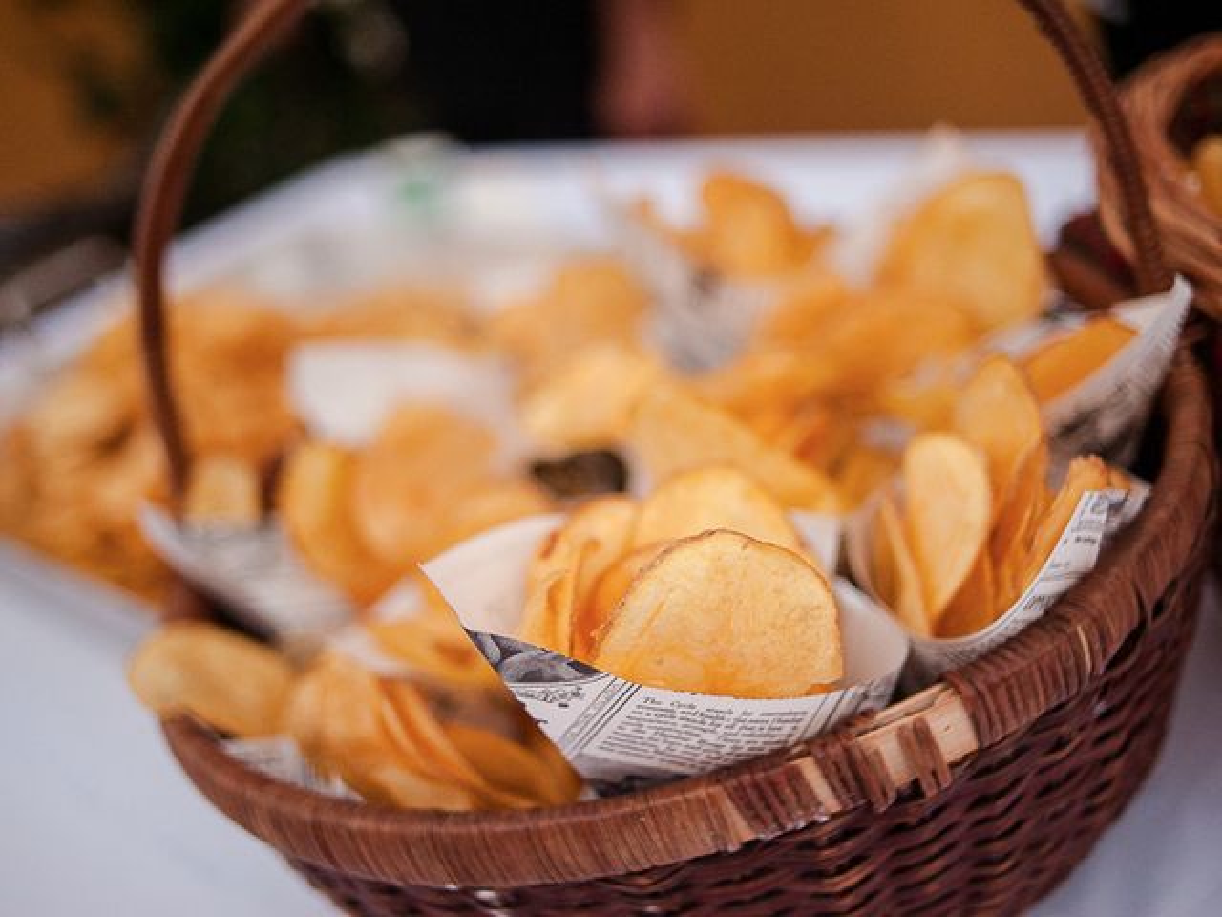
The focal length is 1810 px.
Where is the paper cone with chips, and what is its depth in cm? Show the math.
Position in the image: (673, 627)
Endpoints: (451, 604), (905, 646)
Size in the image = √((905 - 451)² + (646 - 604)²) = 456 px
True size ≈ 11.5 cm
Distance from the camera = focal length · true size / size in the image = 1810 · 11.5 / 456 = 45.6 cm
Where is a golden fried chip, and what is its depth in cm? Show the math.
Position in the image: (726, 621)
Endpoints: (610, 621), (839, 623)
Size in the image = √((839 - 610)² + (623 - 621)²) = 229 px
True size ≈ 5.7 cm
Distance from the camera = focal length · true size / size in the image = 1810 · 5.7 / 229 = 45.1 cm
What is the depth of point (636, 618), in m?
0.45
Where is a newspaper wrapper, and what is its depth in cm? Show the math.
Position in the image: (636, 711)
Endpoints: (426, 574), (884, 703)
Size in the image = √((884 - 426)² + (703 - 574)²) = 476 px
True size ≈ 11.8 cm
Distance from the camera = focal length · true size / size in the image = 1810 · 11.8 / 476 = 44.9 cm
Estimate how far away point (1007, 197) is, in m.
0.61
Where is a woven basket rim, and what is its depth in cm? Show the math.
Position in the image: (730, 788)
Endpoints: (294, 856), (1203, 520)
Size in the image = √((1203 - 294)² + (856 - 520)²) = 969 px
True size ≈ 24.0 cm
Distance from the camera = focal length · true size / size in the image = 1810 · 24.0 / 969 = 44.8 cm
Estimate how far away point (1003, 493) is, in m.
0.49
